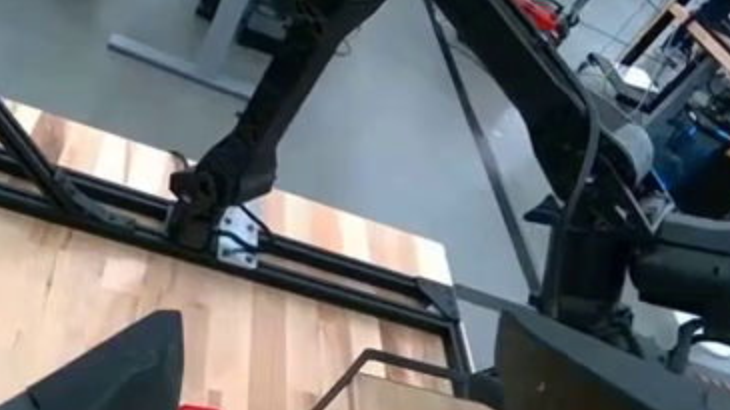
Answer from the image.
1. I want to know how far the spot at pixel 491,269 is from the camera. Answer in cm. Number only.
238.8
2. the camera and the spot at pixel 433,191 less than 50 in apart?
No.
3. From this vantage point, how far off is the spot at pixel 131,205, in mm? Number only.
743
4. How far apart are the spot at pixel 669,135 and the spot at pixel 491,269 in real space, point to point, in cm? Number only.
161.3
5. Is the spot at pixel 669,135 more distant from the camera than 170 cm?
Yes.
